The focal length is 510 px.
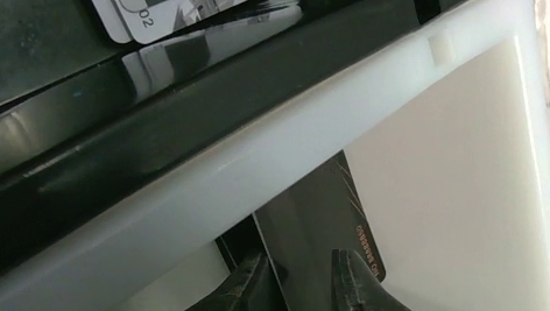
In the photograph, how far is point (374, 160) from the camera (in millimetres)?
167

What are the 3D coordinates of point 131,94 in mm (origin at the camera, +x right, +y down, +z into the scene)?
(-21, -9, 77)

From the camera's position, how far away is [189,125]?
71 millimetres

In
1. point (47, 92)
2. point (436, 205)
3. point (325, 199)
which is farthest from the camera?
point (325, 199)

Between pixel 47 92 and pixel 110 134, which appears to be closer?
pixel 110 134

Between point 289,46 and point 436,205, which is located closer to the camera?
point 289,46

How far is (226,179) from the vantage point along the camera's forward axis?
0.241 ft

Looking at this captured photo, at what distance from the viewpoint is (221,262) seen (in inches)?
6.36

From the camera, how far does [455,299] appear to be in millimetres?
169

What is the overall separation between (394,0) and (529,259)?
0.294 feet

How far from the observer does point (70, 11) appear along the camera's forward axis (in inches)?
5.24

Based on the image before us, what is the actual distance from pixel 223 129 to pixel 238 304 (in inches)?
1.60

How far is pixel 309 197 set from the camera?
0.564ft

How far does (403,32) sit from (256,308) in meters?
0.066

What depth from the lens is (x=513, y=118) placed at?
0.119 metres

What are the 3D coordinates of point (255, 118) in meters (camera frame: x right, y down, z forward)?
(-0.003, -0.005, 0.077)

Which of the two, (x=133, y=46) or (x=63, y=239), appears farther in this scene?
(x=133, y=46)

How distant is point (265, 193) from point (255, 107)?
13mm

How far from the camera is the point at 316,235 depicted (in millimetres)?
174

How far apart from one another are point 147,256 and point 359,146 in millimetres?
112

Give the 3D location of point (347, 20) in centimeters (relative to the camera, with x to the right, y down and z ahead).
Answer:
(1.2, -2.2, 8.4)

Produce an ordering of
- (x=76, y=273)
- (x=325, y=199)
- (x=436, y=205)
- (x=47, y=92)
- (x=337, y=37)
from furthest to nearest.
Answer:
(x=325, y=199) > (x=436, y=205) > (x=47, y=92) > (x=337, y=37) > (x=76, y=273)

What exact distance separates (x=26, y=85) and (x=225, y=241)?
68mm
